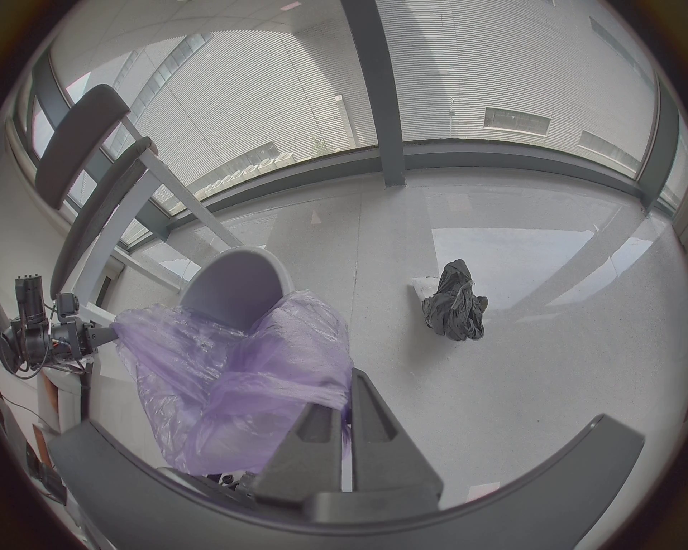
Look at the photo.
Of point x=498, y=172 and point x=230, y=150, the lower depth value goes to point x=498, y=172.
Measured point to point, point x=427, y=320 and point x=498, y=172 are 54.6 centimetres apart.
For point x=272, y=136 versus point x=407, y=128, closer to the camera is point x=407, y=128.
